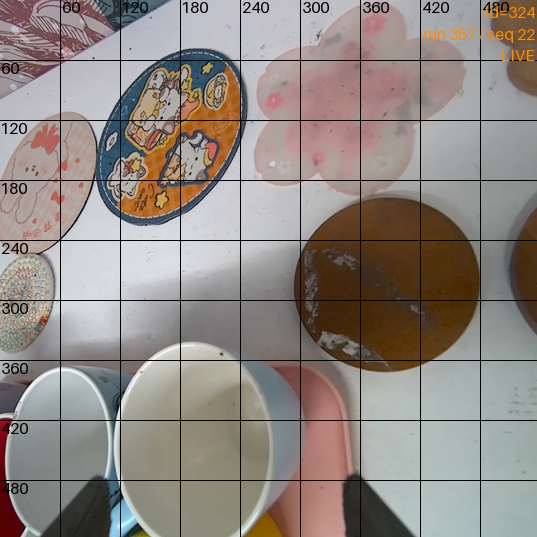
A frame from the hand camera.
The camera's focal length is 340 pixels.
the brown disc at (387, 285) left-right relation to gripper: Right.
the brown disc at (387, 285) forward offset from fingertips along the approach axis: 14 cm.
